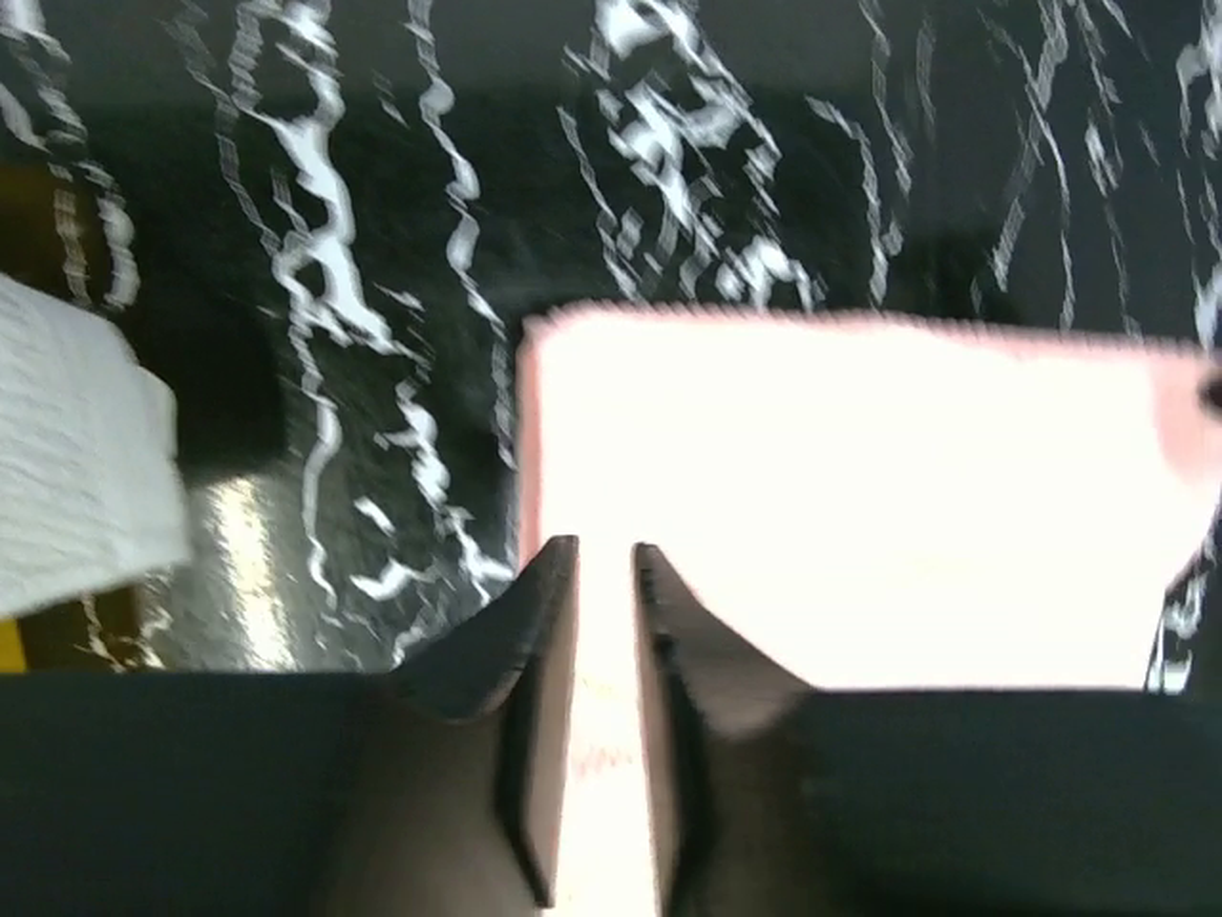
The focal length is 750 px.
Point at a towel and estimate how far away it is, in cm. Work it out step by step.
Position in the image: (90, 488)
Opposite edges: (94, 316), (94, 591)
Apparent span = 591 - 316 = 275 px
Physical span ≈ 5.4 cm
Depth = focal length · physical span / apparent span = 750 · 5.4 / 275 = 14.7 cm
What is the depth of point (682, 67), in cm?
22.0
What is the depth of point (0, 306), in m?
0.133
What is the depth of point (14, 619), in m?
0.195
